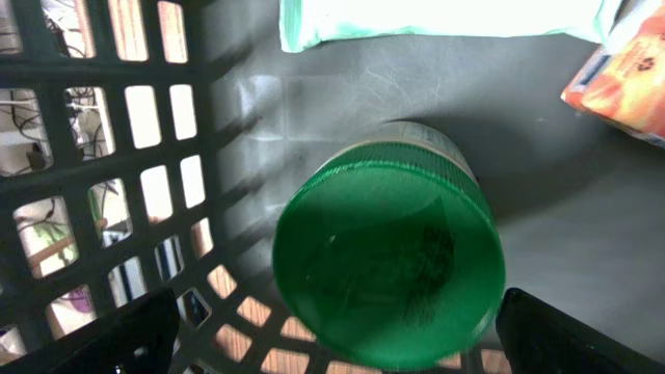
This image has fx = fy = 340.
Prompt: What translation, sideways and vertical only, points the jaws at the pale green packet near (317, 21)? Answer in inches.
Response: left by 0 inches and up by 3 inches

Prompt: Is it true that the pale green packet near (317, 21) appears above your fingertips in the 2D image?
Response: yes

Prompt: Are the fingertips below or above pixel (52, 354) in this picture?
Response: above

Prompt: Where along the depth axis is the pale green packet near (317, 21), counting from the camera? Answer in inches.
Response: 6 inches

